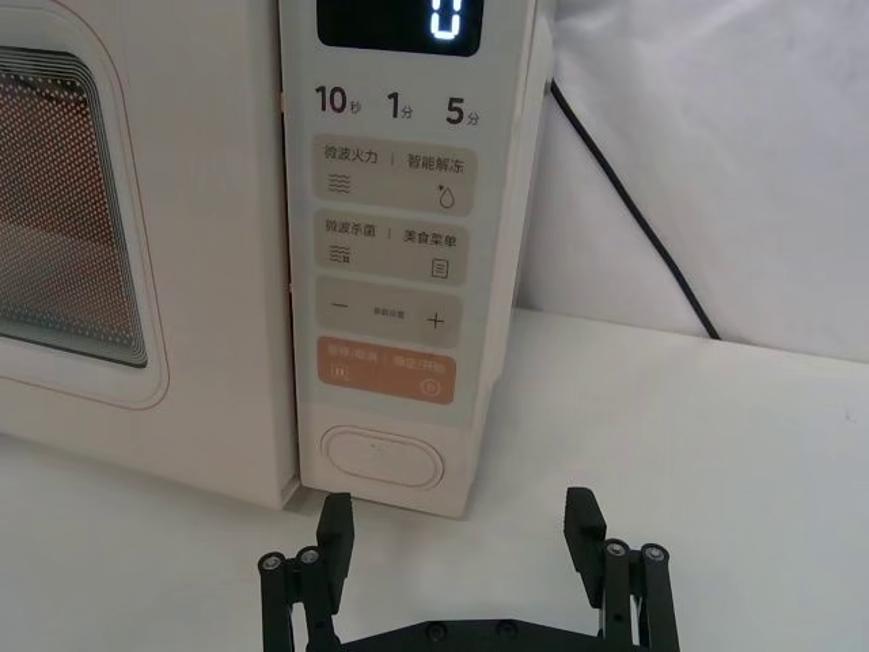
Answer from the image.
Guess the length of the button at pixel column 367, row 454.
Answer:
5.5 cm.
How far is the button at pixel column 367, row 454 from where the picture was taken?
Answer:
23.6 cm.
